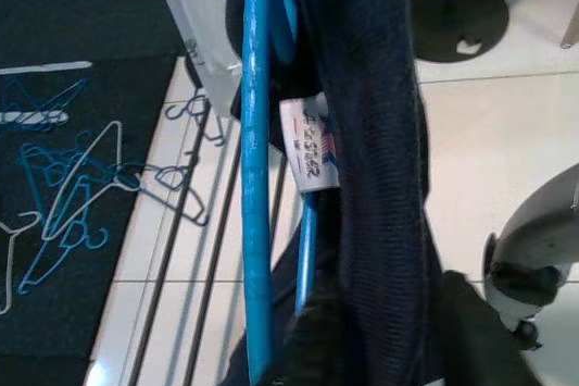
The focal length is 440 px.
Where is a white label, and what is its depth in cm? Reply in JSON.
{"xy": [310, 148], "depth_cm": 13.1}
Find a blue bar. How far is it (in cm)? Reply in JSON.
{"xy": [254, 81], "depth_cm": 8.9}
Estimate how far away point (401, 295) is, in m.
0.09
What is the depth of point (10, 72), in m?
1.27
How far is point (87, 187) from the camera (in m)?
1.06
